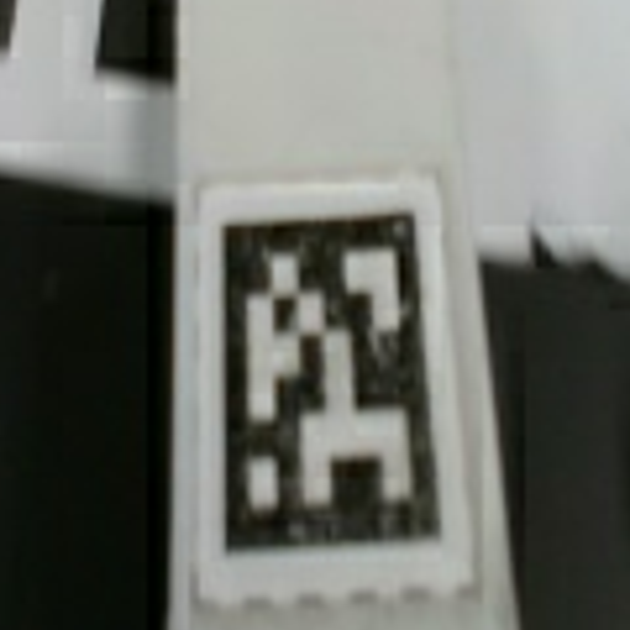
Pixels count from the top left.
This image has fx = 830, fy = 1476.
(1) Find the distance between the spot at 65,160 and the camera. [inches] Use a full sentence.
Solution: From the lens, the spot at 65,160 is about 4.9 in away.
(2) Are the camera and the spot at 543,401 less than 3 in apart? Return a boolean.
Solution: False
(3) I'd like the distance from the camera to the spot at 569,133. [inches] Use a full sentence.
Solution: The camera sees the spot at 569,133 at a depth of 5.2 in.
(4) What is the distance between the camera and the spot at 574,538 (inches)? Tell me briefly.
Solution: The spot at 574,538 sits 4.6 in from the camera.
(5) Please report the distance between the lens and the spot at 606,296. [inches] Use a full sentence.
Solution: Looking through the camera, the spot at 606,296 is about 5.0 in away.
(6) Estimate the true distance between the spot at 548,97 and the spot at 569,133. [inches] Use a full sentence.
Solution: The spot at 548,97 and the spot at 569,133 sit about 0.2 in from each other.
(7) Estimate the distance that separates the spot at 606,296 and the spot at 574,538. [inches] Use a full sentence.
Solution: Measured point to point, the spot at 606,296 and the spot at 574,538 are 0.9 in apart.
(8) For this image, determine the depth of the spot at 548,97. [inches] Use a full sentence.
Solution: Measured from the camera, the spot at 548,97 is 5.2 in away.
